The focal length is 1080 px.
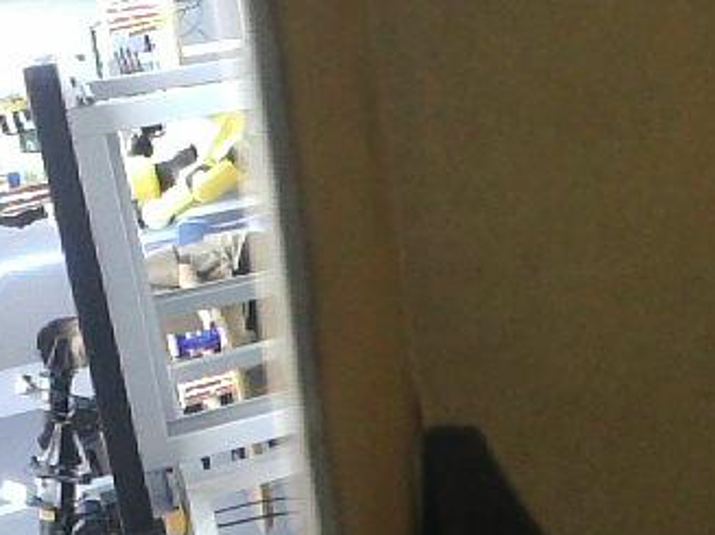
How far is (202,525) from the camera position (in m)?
1.89

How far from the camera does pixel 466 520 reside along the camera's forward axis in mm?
94

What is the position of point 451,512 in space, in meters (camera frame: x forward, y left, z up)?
(0.096, -0.008, -0.022)

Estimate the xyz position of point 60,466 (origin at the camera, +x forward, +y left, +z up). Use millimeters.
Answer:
(1880, 503, -337)

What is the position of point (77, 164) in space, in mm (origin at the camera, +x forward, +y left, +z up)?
(1733, 443, 164)

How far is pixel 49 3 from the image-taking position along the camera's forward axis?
4218 millimetres

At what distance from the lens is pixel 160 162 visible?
11.804ft

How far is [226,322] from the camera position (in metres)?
3.50

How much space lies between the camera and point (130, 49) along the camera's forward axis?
3756 mm

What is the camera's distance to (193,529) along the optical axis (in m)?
1.88

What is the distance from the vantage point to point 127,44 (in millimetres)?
3767

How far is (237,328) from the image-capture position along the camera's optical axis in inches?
138.72
